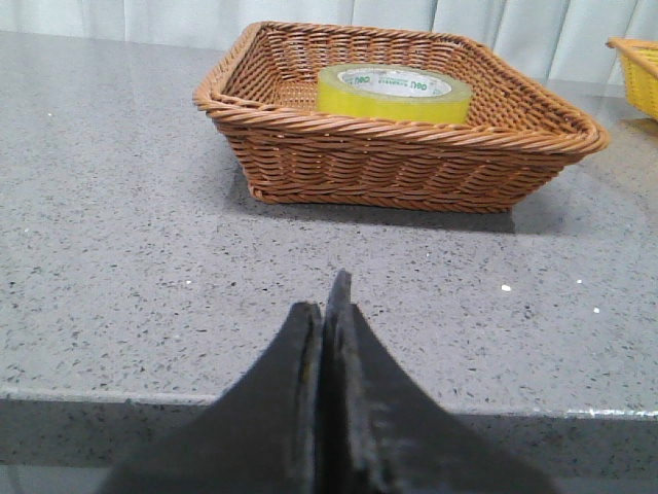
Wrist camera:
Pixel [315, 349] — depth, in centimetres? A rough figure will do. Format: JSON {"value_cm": 10}
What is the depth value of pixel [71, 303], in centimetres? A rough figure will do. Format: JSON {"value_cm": 22}
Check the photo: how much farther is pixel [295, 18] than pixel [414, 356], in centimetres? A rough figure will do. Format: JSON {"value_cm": 51}
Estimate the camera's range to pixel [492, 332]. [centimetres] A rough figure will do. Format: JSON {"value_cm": 23}
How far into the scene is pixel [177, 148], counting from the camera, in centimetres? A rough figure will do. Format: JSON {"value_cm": 38}
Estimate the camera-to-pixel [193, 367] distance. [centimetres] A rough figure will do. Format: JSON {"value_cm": 19}
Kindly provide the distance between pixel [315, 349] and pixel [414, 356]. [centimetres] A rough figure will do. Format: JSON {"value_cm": 12}
